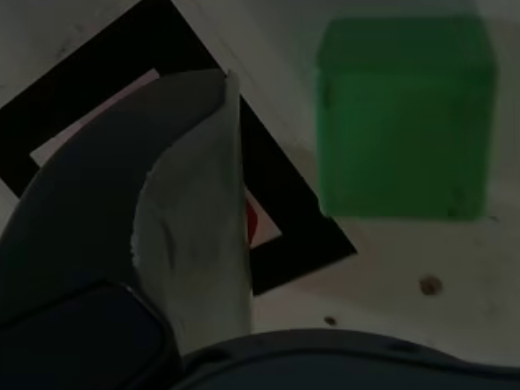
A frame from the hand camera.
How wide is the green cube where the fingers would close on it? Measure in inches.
1.5 inches
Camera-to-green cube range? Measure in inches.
5.5 inches
